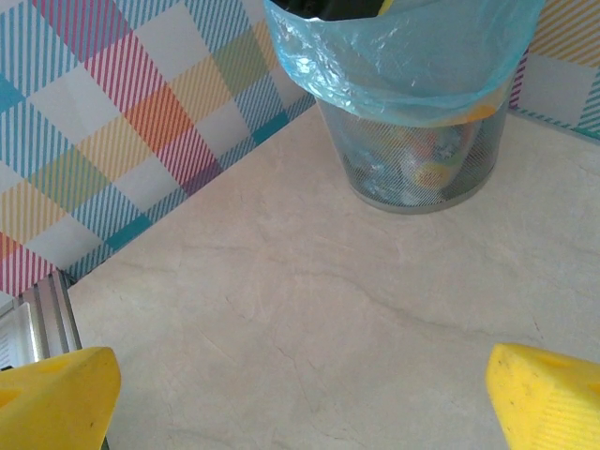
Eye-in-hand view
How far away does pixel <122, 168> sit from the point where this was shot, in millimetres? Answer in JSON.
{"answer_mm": 629}
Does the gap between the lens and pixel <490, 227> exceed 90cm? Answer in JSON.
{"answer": false}
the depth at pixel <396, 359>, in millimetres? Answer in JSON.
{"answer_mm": 392}
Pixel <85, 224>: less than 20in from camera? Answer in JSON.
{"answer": false}
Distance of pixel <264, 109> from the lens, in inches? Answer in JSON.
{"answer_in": 28.7}
